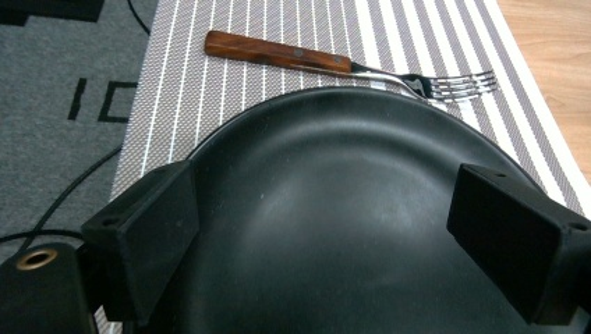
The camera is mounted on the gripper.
Depth of the wooden-handled metal fork at pixel (446, 89) from the viewer? Round it.

Approximately 9 inches.

What is the longest measurement of the wooden handle at pixel (226, 45)? Round it.

Approximately 4 inches.

Across, is the wooden handle at pixel (226, 45) bigger than 1 inch?

No.

Pick the farther one: the grey striped woven placemat at pixel (438, 38) or the wooden handle at pixel (226, 45).

The grey striped woven placemat.

